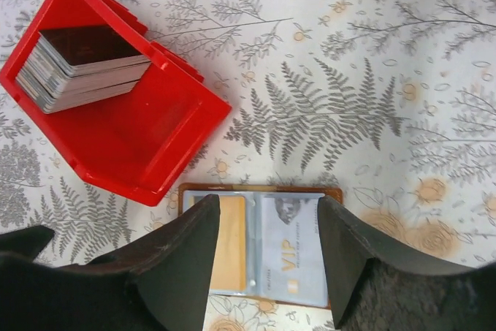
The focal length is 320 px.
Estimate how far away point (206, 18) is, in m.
0.311
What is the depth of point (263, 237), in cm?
27.8
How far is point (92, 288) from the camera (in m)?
0.046
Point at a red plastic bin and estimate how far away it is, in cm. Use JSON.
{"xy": [128, 138], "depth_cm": 32.6}
